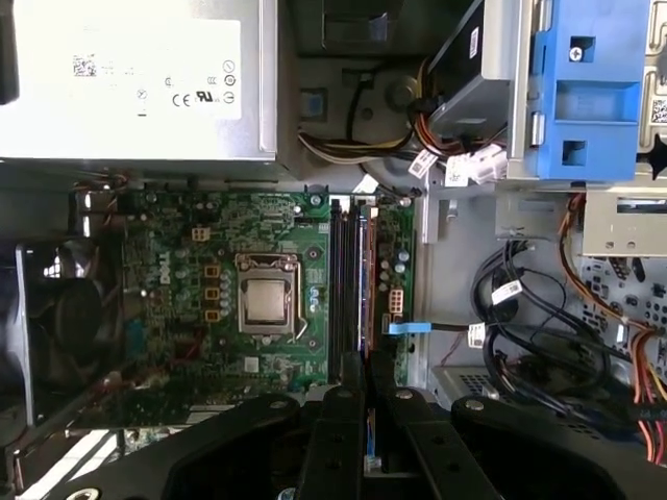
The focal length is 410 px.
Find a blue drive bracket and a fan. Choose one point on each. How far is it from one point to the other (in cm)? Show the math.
Blue drive bracket: pixel (584, 94), depth: about 17.9 cm
Fan: pixel (63, 311), depth: about 22.5 cm
Gap across the image: about 27.9 cm
Depth gap = 22.5 - 17.9 = 4.6 cm
Total distance = sqrt(gap across the image^2 + depth gap^2) = sqrt(27.9^2 + 4.6^2) = 28.3 cm
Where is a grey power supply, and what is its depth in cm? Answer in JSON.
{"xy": [136, 74], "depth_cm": 18.3}
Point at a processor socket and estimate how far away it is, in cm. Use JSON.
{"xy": [267, 302], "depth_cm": 33.5}
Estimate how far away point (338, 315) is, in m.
0.336
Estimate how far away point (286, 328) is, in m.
0.339
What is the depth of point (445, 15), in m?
0.228
